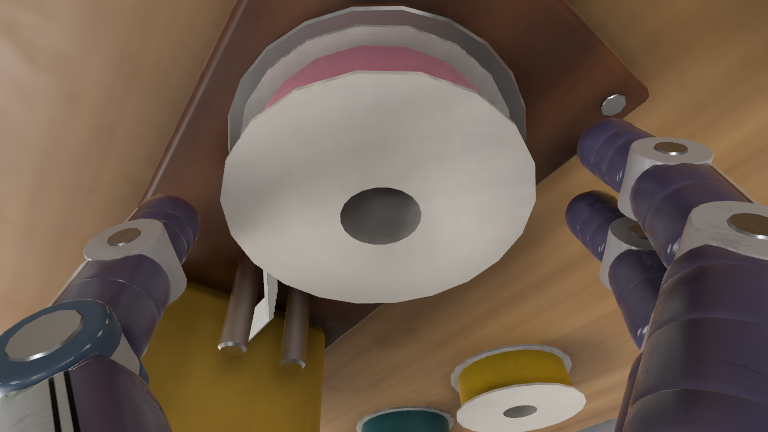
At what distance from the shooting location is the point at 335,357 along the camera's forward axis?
0.931 ft

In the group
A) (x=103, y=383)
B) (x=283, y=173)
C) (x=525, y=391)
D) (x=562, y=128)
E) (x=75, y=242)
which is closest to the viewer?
(x=103, y=383)

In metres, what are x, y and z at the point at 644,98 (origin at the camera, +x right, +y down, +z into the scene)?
(0.084, -0.038, 0.135)

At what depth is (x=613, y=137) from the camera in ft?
0.355

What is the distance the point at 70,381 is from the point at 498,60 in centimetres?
12.0

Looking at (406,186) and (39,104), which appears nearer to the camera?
(406,186)

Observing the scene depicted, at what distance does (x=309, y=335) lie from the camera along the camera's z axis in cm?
20.5

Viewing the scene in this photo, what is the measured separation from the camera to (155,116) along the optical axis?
0.149 meters

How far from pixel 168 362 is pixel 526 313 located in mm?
195

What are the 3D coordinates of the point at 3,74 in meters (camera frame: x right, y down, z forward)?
(-0.124, -0.046, 0.136)

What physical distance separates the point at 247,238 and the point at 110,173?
8.2cm

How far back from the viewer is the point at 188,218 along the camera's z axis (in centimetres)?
12.3

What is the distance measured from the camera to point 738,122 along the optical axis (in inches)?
6.41

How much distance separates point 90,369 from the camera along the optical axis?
68 millimetres

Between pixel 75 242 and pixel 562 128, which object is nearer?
pixel 562 128

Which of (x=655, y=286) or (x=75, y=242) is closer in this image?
(x=655, y=286)

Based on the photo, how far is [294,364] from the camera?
159 millimetres

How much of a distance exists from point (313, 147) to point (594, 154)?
0.075 metres

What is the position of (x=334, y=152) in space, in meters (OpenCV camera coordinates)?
(-0.012, -0.016, 0.105)

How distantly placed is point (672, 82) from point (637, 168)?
79 mm

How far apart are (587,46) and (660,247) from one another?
70mm

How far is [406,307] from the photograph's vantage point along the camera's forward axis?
24.4cm

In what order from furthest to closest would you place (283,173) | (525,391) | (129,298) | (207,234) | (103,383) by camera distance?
(525,391), (207,234), (283,173), (129,298), (103,383)
